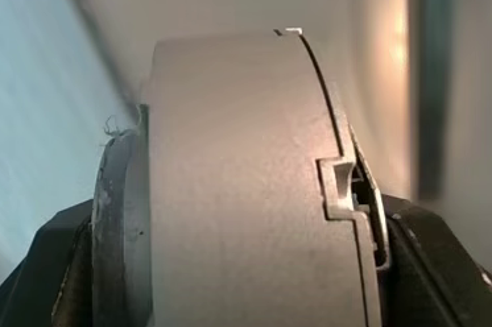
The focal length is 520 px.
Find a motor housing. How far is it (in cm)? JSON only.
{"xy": [244, 255], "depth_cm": 6.6}
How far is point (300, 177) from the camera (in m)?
0.070
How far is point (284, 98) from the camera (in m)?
0.079
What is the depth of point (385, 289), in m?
0.076
